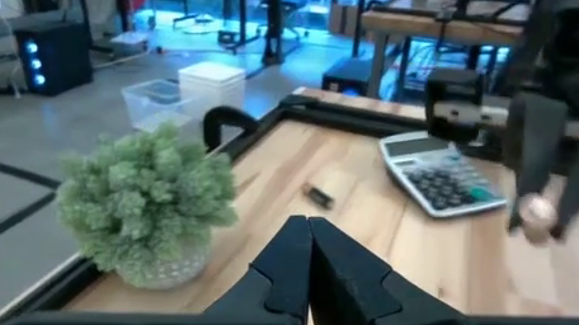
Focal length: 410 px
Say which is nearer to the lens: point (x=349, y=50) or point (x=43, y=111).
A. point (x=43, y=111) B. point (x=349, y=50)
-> A
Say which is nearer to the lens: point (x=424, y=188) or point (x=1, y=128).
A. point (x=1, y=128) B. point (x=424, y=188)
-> B
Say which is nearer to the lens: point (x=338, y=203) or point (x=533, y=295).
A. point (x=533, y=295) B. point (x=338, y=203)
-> A
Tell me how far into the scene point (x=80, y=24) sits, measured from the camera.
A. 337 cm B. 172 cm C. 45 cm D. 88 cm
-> A
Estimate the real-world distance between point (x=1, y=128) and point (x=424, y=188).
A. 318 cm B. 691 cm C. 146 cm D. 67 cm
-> A
